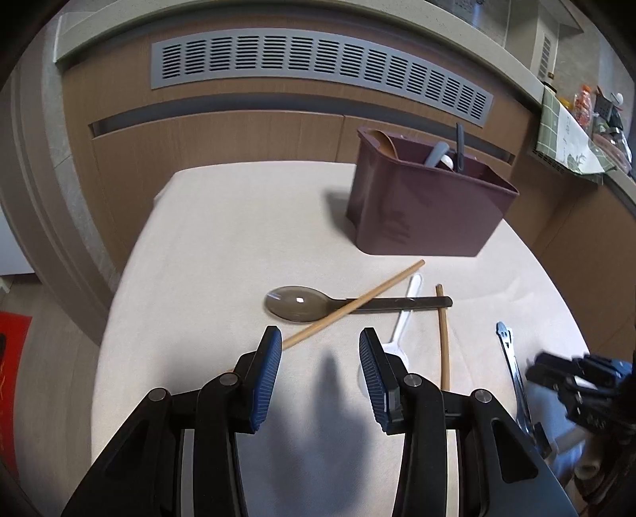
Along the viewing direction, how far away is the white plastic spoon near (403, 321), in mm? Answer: 194 mm
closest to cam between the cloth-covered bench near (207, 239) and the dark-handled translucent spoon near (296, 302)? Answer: the dark-handled translucent spoon
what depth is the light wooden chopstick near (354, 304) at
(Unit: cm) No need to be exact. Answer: 19 cm
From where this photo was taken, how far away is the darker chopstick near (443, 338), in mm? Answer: 184 mm
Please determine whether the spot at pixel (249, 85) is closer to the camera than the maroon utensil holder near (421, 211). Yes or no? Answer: no
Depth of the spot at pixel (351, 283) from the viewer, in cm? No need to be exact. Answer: 22 cm
